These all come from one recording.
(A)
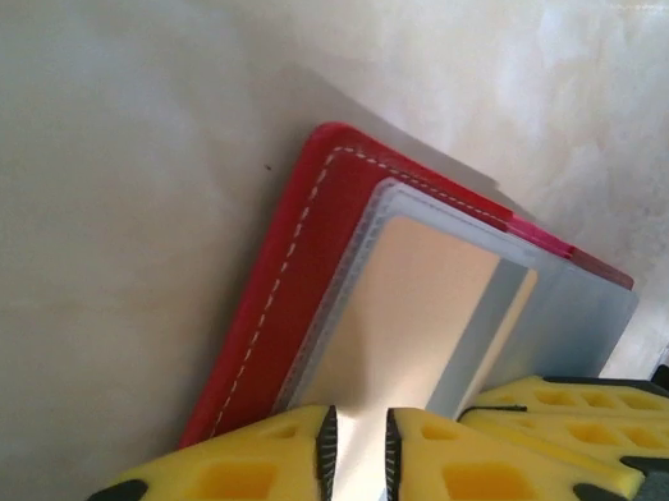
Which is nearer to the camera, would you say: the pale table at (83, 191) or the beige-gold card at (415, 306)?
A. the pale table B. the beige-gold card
A
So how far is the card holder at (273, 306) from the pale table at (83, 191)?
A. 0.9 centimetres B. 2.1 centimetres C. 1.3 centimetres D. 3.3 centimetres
D
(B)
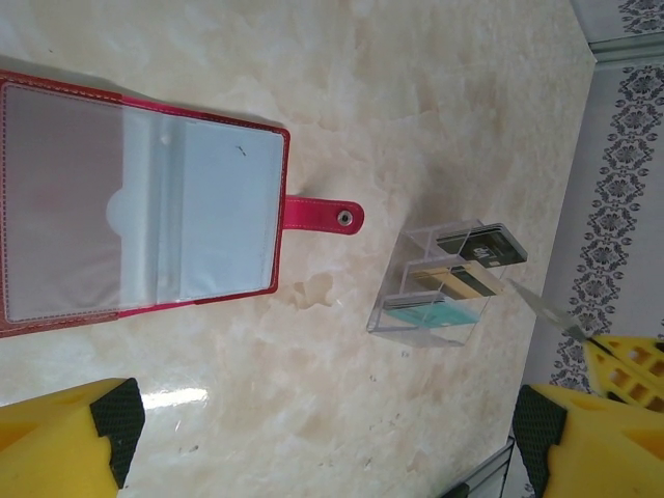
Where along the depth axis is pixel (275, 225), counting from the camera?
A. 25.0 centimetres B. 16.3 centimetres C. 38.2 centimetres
A
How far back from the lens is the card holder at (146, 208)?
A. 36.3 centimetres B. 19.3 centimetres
B
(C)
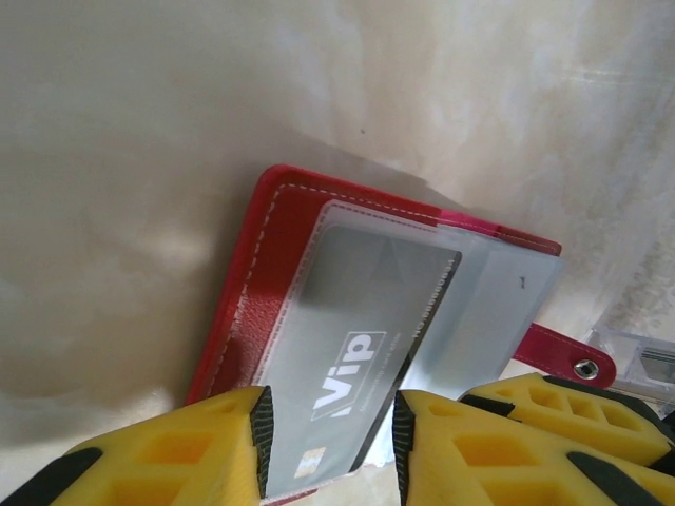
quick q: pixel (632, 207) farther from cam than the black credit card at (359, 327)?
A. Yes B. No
A
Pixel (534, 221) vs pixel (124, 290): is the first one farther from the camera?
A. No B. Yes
B
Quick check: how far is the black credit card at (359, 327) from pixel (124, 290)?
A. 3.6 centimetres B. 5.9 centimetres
B
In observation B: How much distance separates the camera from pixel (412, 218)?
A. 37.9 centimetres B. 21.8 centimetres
A
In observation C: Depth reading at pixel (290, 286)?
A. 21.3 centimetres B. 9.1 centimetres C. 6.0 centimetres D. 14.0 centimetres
B
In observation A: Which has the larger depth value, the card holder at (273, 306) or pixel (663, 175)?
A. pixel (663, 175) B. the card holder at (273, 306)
A
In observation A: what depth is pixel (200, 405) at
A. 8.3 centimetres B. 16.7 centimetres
A
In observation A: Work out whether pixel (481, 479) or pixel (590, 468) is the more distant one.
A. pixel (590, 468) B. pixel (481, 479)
A
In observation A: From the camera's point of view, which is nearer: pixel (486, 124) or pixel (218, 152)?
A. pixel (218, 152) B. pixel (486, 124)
A
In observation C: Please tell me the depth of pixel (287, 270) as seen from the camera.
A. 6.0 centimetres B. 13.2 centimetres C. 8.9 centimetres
C
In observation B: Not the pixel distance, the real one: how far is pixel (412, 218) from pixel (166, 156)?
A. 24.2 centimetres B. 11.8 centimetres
A
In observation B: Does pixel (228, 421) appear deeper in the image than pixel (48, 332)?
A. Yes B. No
A
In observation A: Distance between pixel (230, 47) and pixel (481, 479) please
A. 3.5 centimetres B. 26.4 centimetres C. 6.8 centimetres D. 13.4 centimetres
C
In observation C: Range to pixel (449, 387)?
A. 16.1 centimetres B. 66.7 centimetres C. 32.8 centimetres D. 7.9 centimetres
A
